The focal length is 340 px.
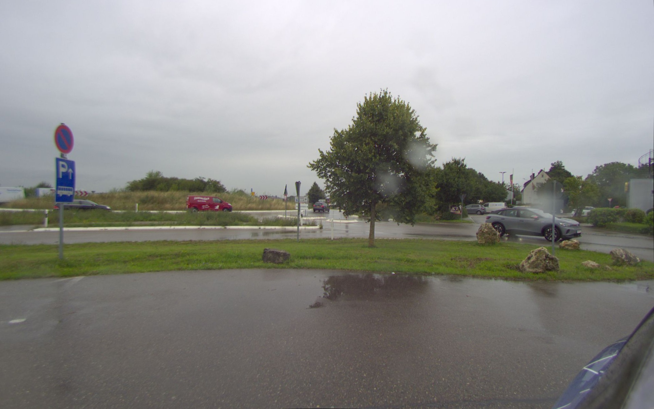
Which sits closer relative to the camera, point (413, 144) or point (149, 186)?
point (413, 144)

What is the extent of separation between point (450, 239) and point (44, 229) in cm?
2424

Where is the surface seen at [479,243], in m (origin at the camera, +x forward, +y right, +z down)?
(15.01, 6.96, 1.85)

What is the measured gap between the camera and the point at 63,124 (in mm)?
7116

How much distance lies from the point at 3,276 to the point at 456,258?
9241mm

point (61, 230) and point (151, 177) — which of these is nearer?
point (61, 230)

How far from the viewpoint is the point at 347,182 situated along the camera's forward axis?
455 inches

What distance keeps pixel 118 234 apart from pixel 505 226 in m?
22.6

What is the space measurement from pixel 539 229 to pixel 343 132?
12.3 m

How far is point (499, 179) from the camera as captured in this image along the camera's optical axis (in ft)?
214

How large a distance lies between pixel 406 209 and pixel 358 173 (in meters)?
3.58

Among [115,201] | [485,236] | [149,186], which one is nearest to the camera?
[485,236]

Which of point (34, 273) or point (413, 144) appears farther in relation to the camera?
point (413, 144)

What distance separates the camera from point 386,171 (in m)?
12.1

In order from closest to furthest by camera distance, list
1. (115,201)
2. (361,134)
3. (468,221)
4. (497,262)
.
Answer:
(497,262) < (361,134) < (468,221) < (115,201)

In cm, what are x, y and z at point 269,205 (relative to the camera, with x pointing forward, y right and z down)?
(4736, -736, 64)

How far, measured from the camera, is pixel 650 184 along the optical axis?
30699mm

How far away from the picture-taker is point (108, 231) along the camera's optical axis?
21482 millimetres

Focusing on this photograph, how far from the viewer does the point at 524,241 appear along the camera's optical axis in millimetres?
15994

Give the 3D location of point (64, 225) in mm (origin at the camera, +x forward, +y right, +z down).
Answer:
(22390, -17116, 1572)

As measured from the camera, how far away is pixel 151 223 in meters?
24.0

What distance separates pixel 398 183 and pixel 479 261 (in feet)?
15.3

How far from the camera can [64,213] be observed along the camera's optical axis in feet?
85.5
